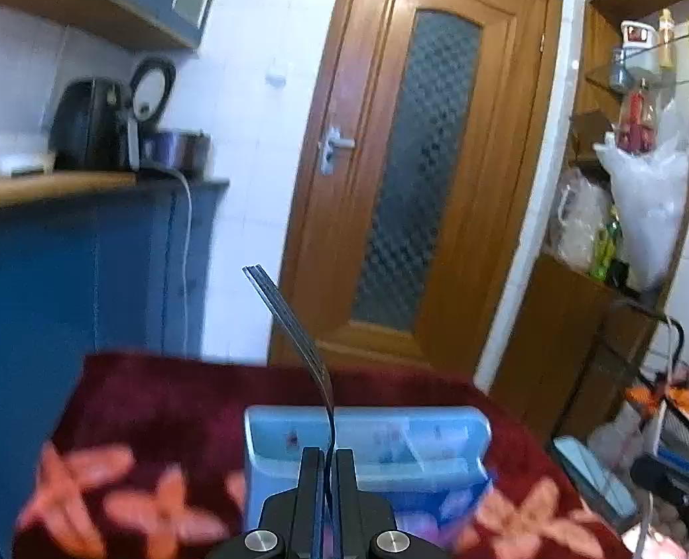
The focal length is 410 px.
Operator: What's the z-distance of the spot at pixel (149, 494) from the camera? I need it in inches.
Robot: 10.9 inches
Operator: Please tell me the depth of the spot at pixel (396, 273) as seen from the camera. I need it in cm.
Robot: 155.3 centimeters
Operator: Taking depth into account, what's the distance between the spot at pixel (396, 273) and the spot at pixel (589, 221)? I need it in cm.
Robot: 74.0 centimeters
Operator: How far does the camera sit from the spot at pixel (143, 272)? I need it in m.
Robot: 1.019 meters
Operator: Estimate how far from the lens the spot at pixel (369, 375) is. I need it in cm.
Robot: 58.9 centimeters
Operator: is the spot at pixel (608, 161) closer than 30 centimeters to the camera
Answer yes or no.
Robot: no
